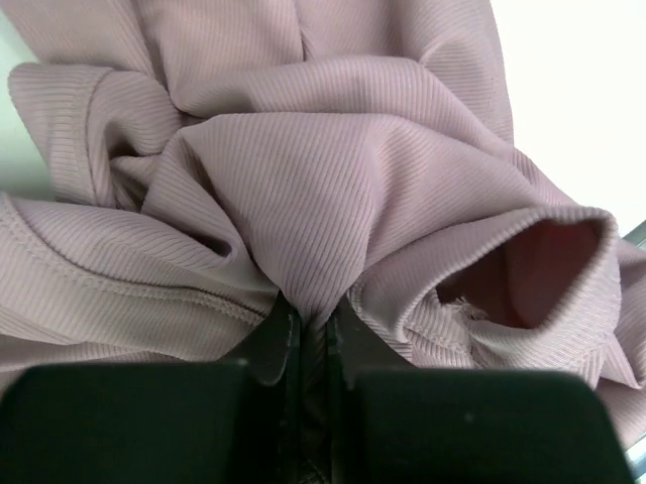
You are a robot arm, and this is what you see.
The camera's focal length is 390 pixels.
Along the viewing direction, how far away is pixel column 209, row 139 (centimeters)? Leave out the unit.
11.3
How far into the scene is pixel column 536, row 144, counting from the camera (centimeters)? Leave out the unit.
15.5
Which has the larger depth value, pixel column 90, row 126 or pixel column 92, row 385?
pixel column 90, row 126
Is pixel column 290, row 324 out past 20 cm from the camera?
no
Is pixel column 560, row 245 less than 10 cm from the camera?
no
Depth to pixel column 98, row 154, please. (in centimeters) Leave out the unit.
11.8
